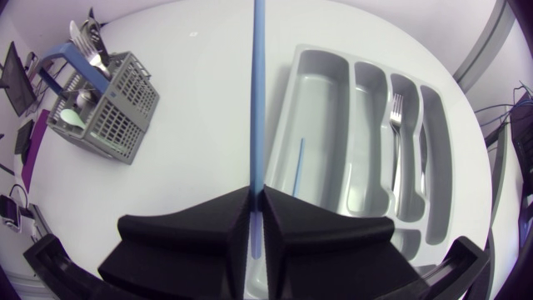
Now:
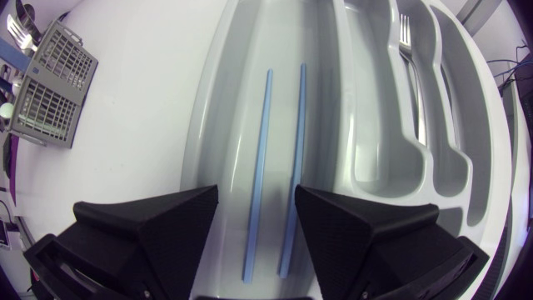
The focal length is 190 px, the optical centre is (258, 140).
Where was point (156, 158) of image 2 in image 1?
[222, 186]
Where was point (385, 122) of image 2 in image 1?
[371, 175]
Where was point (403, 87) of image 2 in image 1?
[386, 154]
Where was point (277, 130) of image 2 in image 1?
[305, 177]
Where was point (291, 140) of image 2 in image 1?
[313, 183]
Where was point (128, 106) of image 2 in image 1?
[196, 143]
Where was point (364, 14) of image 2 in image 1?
[370, 93]
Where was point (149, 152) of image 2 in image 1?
[216, 181]
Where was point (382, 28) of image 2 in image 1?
[380, 110]
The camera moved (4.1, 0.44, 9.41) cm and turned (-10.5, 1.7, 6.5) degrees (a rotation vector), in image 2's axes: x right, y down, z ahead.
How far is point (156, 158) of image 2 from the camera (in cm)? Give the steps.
In image 1: (222, 186)
Lens distortion: too large to triangulate
Estimated depth ≈ 15.1 cm
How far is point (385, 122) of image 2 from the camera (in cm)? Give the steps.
In image 1: (371, 175)
Lens distortion: too large to triangulate
Estimated depth ≈ 13.5 cm
